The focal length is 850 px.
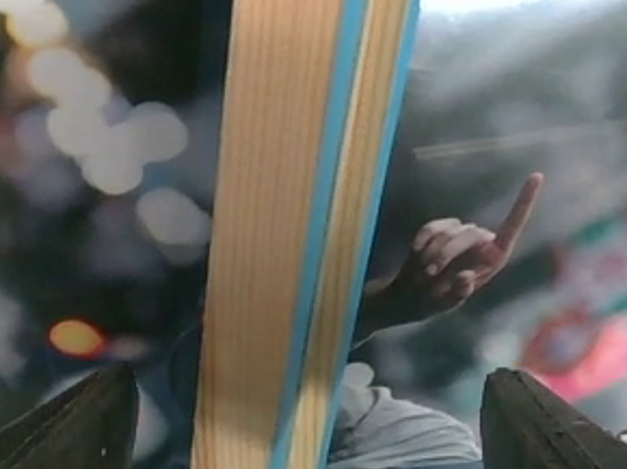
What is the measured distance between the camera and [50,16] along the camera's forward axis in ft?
0.406

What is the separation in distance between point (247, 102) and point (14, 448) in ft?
0.177

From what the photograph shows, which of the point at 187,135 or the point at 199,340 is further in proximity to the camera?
the point at 199,340

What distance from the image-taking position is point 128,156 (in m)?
0.137

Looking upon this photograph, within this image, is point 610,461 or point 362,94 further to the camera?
point 362,94

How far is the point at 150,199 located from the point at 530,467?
7.5cm

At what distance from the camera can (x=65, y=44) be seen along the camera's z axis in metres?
0.126

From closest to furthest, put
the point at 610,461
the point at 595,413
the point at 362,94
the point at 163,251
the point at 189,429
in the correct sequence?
the point at 610,461 < the point at 362,94 < the point at 163,251 < the point at 189,429 < the point at 595,413

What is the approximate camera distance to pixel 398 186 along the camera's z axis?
0.149m

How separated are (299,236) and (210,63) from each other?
30 mm

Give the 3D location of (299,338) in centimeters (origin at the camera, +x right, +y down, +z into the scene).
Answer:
(-0.2, 1.7, 13.7)

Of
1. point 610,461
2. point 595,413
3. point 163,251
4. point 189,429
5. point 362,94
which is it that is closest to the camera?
point 610,461

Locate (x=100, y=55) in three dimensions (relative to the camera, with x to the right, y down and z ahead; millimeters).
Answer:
(-31, -26, 128)

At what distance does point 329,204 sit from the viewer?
0.417 feet

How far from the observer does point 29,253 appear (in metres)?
0.143

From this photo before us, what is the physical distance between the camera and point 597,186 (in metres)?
0.156

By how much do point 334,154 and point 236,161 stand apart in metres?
0.014

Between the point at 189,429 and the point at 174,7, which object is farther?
the point at 189,429

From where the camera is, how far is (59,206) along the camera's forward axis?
0.140 metres

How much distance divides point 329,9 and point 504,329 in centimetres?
8.6

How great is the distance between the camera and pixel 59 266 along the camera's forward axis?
145 millimetres

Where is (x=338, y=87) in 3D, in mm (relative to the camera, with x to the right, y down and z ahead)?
(3, -20, 116)
